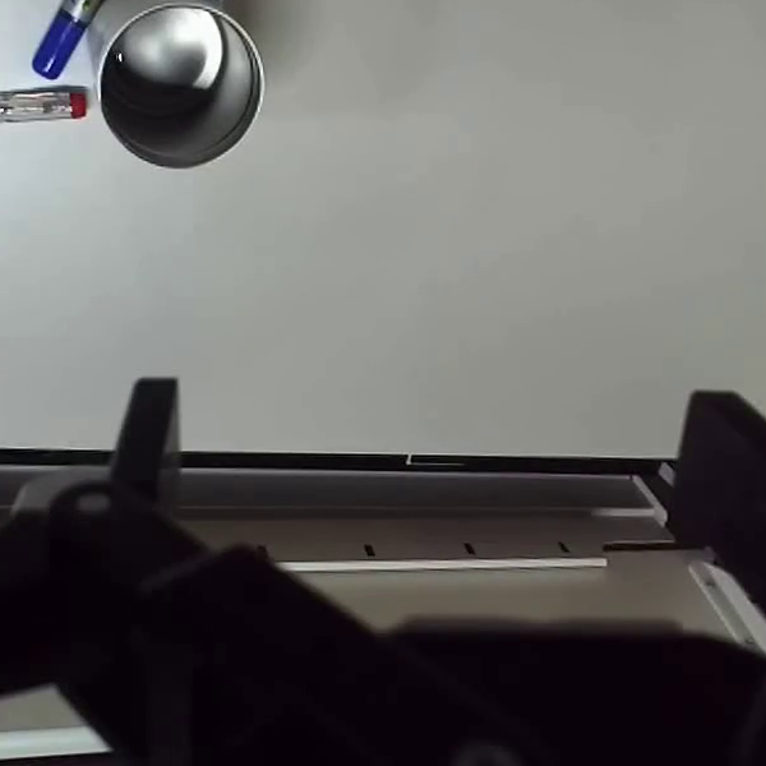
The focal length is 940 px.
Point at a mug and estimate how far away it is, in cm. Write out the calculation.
Pixel: (178, 55)
Opposite edges: (96, 75), (250, 38)
Span in the image = sqrt((250 - 96)^2 + (75 - 38)^2) = 158 px
Actual span ≈ 9.0 cm
Depth = focal length * actual span / span in the image = 940 * 9.0 / 158 = 53.5 cm
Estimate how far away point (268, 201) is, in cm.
61.6
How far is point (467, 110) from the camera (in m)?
0.618
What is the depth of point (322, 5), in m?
0.564
